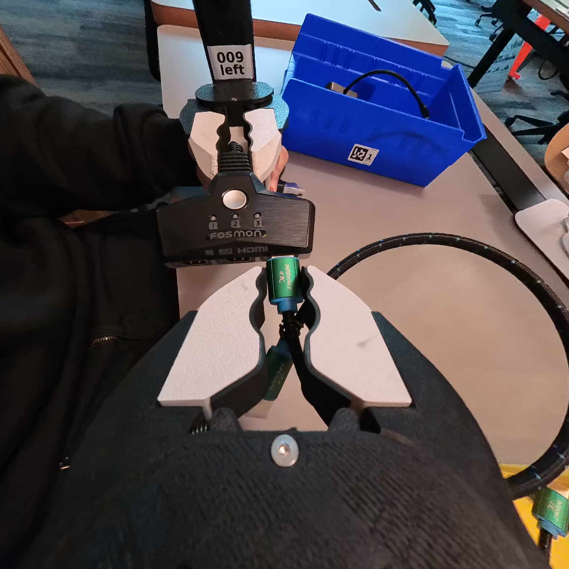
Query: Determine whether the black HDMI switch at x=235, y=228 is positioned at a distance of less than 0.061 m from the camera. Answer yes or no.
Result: No
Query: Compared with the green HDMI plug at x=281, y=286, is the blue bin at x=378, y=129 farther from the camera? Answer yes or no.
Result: Yes
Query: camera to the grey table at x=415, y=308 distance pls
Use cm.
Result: It's about 32 cm away.
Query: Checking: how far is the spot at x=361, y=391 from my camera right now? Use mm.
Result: About 65 mm.
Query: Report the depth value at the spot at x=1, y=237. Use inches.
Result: Around 10 in.
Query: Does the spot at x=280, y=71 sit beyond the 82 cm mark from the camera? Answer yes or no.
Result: No
